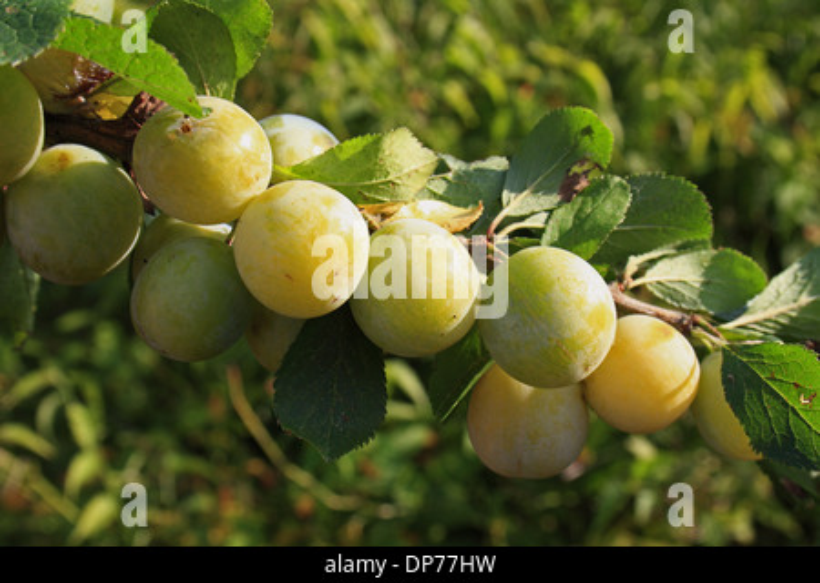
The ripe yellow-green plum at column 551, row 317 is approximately 3.2 cm in width.
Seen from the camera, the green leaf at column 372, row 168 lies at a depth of 25.5 cm.
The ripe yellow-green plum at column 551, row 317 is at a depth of 24.6 cm.
